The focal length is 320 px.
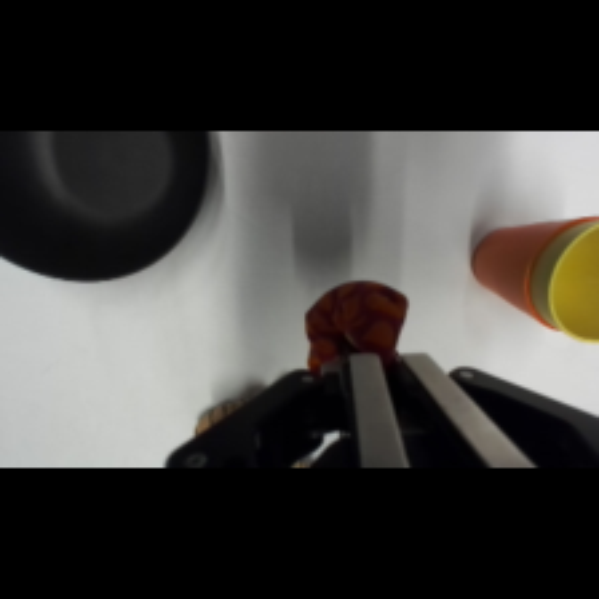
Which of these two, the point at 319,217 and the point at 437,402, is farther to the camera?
the point at 319,217

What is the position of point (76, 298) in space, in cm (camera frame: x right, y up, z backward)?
(-19.7, 0.5, -28.4)

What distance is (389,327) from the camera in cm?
13.4

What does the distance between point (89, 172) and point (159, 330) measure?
0.140 metres

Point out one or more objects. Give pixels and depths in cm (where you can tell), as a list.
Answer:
- ball (356, 322)
- bowl (100, 201): 26.1 cm
- cup (549, 274): 20.9 cm

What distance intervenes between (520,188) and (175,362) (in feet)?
1.154

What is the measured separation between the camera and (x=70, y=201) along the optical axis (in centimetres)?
25.8

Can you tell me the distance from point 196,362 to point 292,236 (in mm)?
150

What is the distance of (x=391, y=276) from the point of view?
11.78 inches

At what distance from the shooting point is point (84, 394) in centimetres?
30.9

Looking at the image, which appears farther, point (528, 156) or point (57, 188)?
point (528, 156)

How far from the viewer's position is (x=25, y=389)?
0.303 m

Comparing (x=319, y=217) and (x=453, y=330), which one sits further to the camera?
(x=453, y=330)

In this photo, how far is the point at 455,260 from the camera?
0.300 meters

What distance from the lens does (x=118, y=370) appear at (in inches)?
12.01

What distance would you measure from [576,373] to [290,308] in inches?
12.17

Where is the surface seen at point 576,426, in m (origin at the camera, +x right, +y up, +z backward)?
(0.070, -0.031, -0.082)

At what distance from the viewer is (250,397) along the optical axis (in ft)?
1.054
